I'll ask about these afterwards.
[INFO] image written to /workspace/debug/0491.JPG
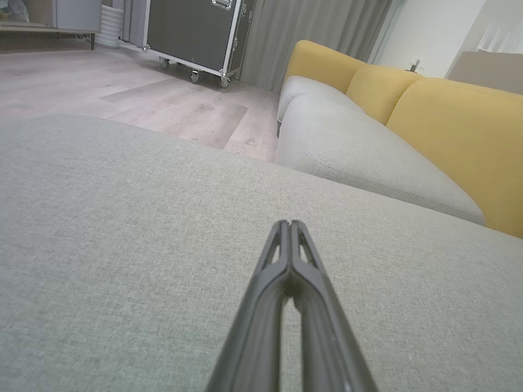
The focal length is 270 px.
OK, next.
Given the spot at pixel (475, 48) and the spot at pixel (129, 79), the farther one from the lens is the spot at pixel (129, 79).
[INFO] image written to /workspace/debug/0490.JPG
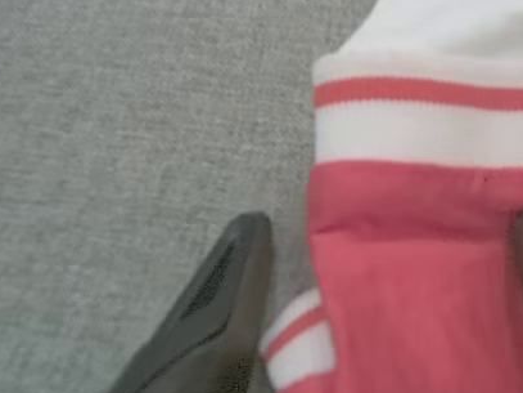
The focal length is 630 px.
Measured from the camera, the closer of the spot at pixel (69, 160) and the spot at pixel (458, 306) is the spot at pixel (458, 306).
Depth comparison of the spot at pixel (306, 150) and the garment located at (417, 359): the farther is the spot at pixel (306, 150).
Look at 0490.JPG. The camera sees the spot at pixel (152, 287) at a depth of ten centimetres.
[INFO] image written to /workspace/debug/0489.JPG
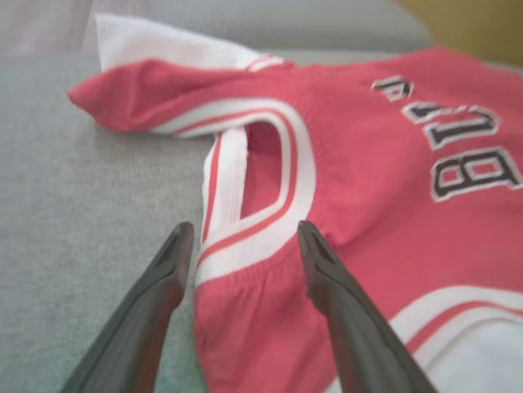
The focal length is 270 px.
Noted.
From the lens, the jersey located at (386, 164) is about thirteen centimetres away.
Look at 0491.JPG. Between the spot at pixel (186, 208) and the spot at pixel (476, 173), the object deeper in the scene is the spot at pixel (476, 173).
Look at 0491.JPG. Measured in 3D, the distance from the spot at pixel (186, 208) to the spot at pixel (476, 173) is ninety-five centimetres.
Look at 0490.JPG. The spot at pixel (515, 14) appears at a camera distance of ten centimetres.
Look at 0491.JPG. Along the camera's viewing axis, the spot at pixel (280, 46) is three hundred thirty centimetres out.
